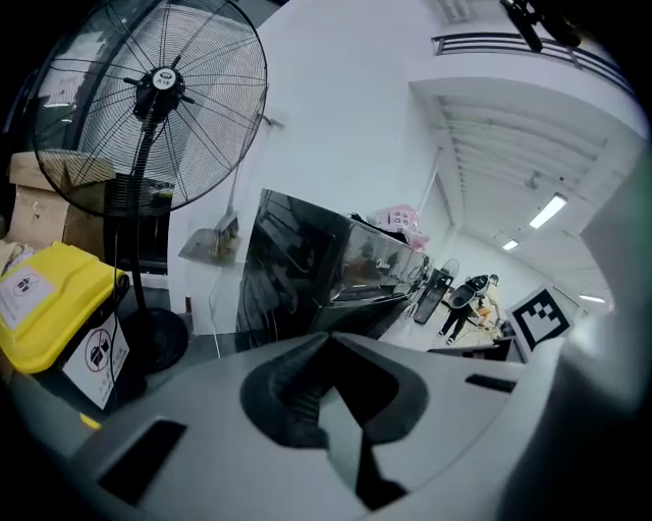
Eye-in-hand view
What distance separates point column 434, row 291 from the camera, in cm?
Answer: 233.3 cm
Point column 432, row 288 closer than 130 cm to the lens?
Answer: no
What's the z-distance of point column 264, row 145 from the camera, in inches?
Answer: 24.3 in
